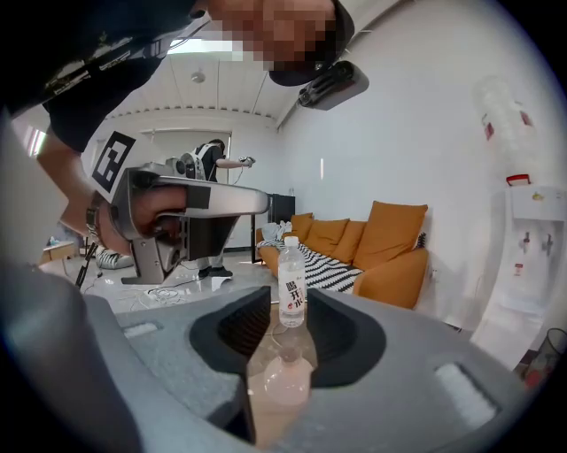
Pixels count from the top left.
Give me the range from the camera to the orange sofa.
Approximately 0.81 m.
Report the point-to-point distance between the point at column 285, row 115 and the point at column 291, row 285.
~3.20 m
